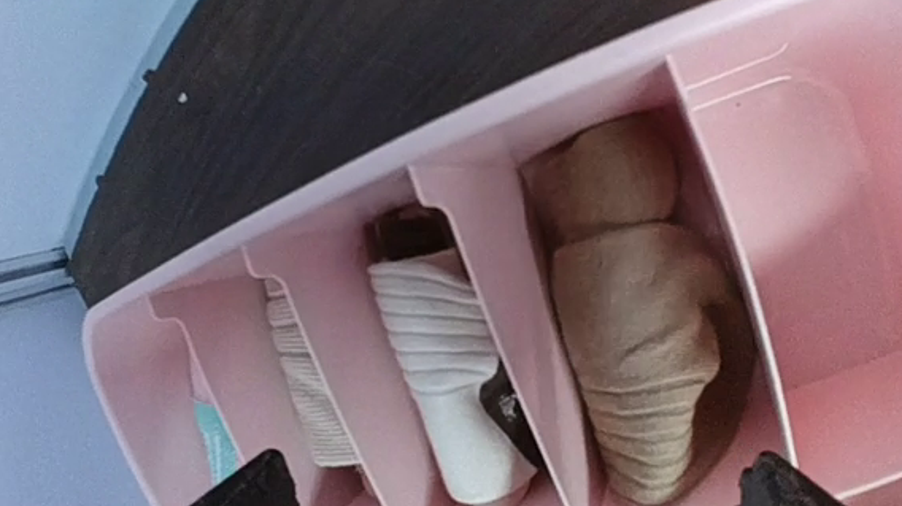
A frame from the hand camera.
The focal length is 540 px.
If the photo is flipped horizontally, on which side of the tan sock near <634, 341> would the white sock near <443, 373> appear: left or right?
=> right
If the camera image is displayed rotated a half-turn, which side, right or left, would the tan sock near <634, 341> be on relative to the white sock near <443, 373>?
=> left
